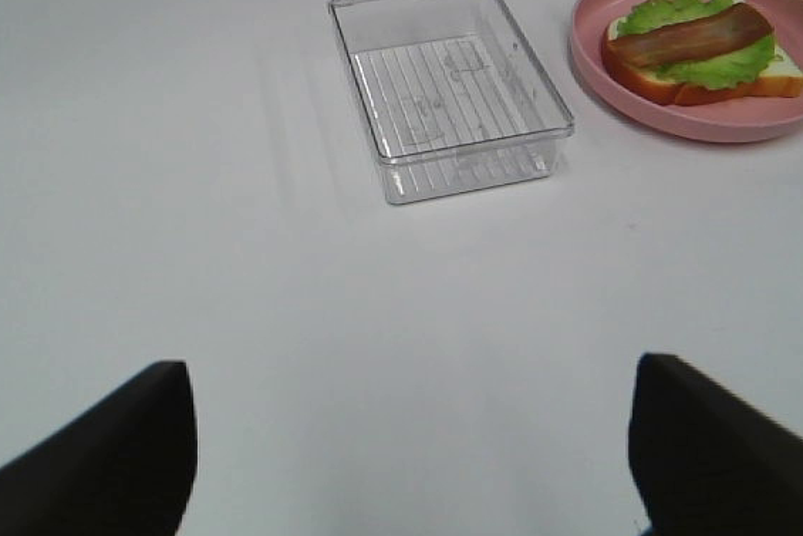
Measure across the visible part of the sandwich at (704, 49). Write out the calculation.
Physical span ≈ 13.9 cm
Opposite edges: (601, 49), (782, 49)
Span in the image = 782 − 601 = 181 px
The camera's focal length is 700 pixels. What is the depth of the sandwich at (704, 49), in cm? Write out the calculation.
Distance = focal length × physical span / span in the image = 700 × 13.9 / 181 = 53.8 cm
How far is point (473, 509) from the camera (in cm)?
34.6
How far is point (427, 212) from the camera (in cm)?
47.2
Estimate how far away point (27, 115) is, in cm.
52.9
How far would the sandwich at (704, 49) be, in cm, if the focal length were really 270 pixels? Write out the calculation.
Distance = focal length × physical span / span in the image = 270 × 13.9 / 181 = 20.7 cm
